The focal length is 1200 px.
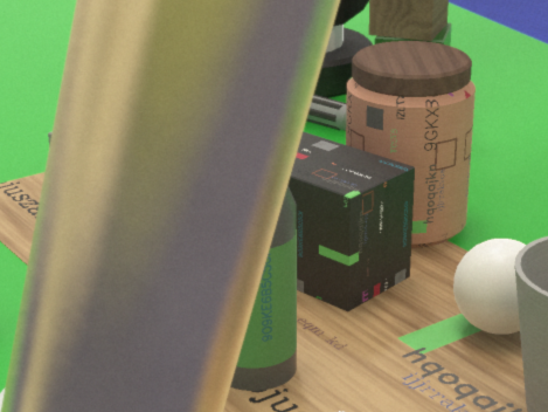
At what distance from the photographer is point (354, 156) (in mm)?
771

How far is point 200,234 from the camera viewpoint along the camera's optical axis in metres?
0.300

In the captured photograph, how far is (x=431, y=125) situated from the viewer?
78.5 centimetres

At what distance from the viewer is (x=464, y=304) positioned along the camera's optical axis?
2.308 ft

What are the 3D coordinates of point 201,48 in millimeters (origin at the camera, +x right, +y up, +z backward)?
(-17, 36, -278)

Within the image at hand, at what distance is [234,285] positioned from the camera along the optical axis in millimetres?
316

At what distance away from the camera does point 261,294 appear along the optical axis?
2.104 feet

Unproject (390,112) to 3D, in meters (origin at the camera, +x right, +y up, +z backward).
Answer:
(0.076, 0.060, -0.784)

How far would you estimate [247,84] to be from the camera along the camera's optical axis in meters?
0.285

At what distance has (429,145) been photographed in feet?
2.593

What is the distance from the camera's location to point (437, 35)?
3.445 feet

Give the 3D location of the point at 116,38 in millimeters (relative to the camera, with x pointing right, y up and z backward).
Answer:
(-37, 39, -284)
